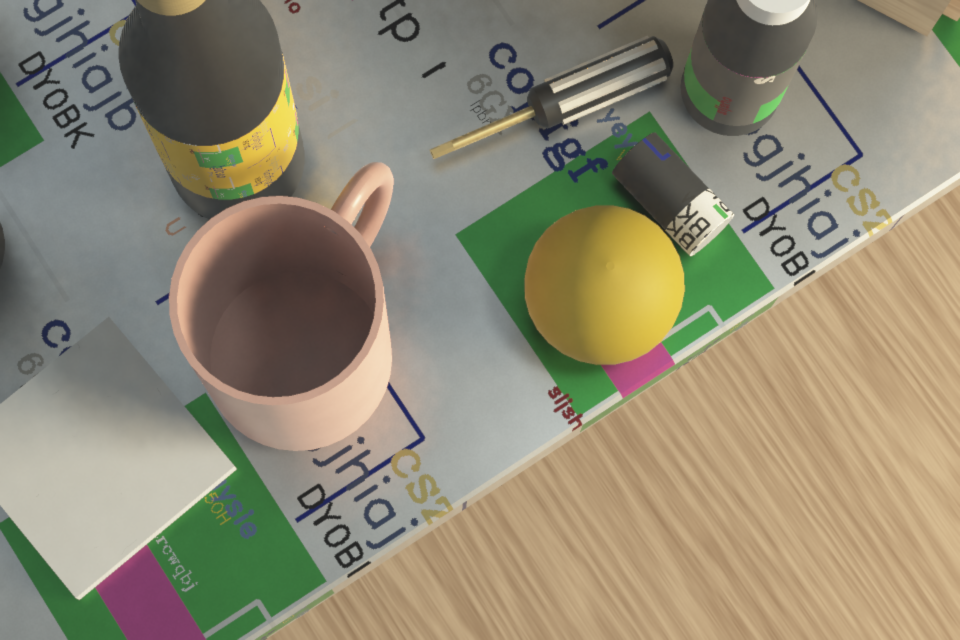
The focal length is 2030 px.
(1) How far is the ball at (604, 285) from me, looking through this camera? Report lengths in cm.
Solution: 81.4 centimeters
(2) How far does the tile at (100, 458) lie from the point of view of this shot? Report lengths in cm.
Solution: 85.3 centimeters
(3) What distance is the screwdriver at (583, 89) from the camera at? Report lengths in cm.
Solution: 88.0 centimeters
(4) Measure the screwdriver at (583, 89) to pixel (528, 403), straight line. Report lengths in cm.
Solution: 13.8 centimeters
(5) How far is the battery at (672, 193) to the tile at (100, 458)? Report lengths in cm.
Solution: 26.7 centimeters
(6) Length of the straight line joining pixel (555, 240) and pixel (851, 43)? Report lengths in cm.
Solution: 18.1 centimeters
(7) Estimate, in the real 3D scene, the distance from the ball at (604, 285) to pixel (473, 406). Report lengths in cm.
Solution: 9.2 centimeters
